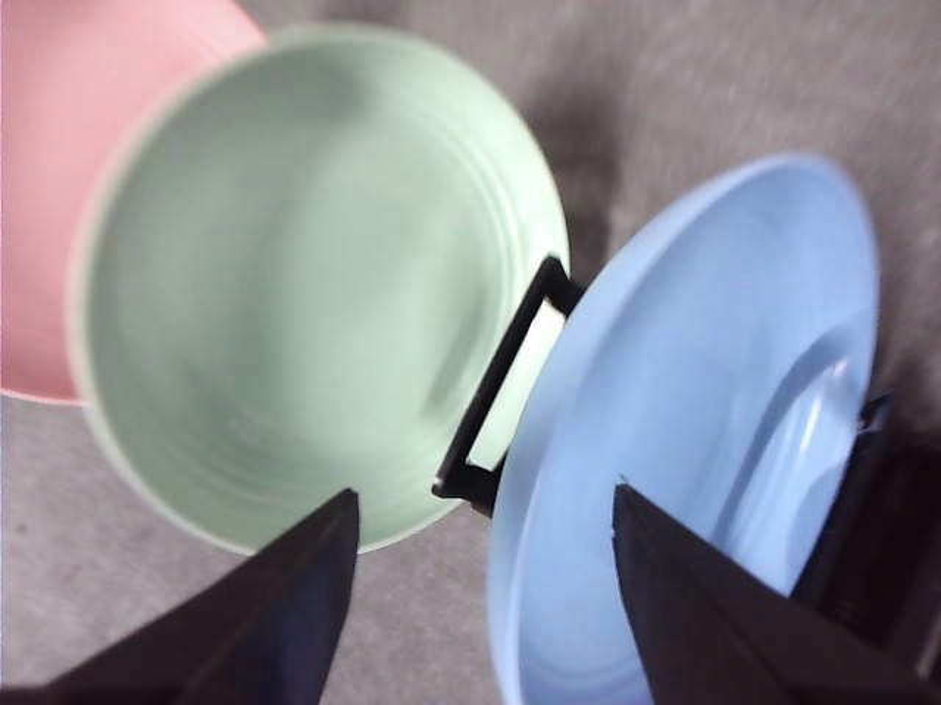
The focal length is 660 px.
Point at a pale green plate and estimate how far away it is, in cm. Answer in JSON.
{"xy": [318, 241], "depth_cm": 26.3}
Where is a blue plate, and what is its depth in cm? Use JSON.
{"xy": [703, 381], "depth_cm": 24.4}
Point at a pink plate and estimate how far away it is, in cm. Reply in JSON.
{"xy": [90, 65], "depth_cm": 30.5}
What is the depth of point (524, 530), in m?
0.15
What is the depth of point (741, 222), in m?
0.21
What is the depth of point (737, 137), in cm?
33.9
